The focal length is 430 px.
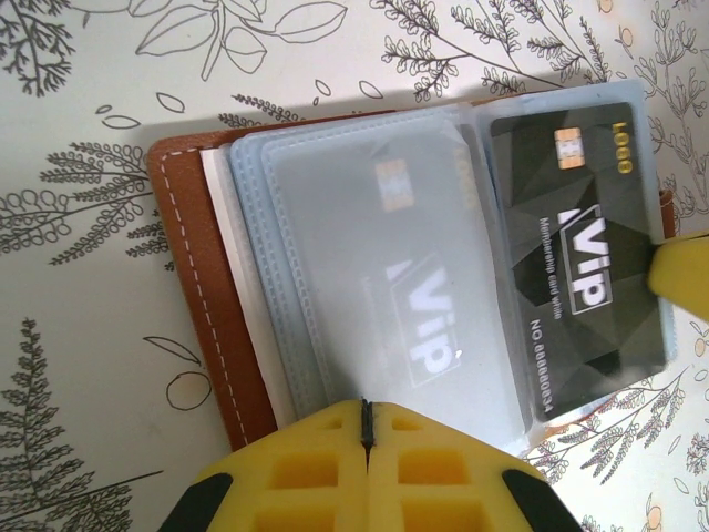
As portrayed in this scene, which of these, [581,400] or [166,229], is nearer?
[166,229]

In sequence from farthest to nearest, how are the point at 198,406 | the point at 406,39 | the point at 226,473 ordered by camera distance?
the point at 406,39 → the point at 198,406 → the point at 226,473

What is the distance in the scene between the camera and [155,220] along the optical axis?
8.5 centimetres

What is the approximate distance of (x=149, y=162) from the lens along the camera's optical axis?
0.080 meters

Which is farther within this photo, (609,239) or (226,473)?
(609,239)

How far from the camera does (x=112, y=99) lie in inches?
3.20

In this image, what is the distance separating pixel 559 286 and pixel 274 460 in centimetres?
9.1

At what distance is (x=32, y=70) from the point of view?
0.247ft

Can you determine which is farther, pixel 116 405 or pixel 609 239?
pixel 609 239

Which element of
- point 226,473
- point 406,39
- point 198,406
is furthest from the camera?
point 406,39

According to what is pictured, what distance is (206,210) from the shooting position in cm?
8.1

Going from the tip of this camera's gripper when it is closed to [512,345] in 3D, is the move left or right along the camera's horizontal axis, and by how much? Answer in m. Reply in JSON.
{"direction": "right", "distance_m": 0.039}

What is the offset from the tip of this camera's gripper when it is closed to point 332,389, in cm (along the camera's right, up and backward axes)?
(-0.7, 0.9, 0.4)

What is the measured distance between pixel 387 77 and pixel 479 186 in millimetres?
37

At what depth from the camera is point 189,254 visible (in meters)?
0.081

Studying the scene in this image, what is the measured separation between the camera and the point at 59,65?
0.077 m

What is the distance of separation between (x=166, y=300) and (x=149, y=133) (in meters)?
0.033

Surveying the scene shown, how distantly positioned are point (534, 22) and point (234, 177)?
0.379ft

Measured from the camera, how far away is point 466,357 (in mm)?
107

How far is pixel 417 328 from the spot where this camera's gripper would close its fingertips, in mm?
24

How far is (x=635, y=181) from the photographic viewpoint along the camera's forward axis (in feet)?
0.430

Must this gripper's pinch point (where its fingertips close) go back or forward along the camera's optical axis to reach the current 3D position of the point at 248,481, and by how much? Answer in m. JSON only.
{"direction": "back", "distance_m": 0.032}

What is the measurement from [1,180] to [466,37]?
11.7cm

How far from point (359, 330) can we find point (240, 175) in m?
0.040

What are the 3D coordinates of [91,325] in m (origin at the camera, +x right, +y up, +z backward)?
(-0.049, -0.011, -0.079)

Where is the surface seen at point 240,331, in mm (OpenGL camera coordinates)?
(-23, -13, -85)

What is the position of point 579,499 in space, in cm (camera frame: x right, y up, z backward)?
(7.6, -7.9, -14.6)
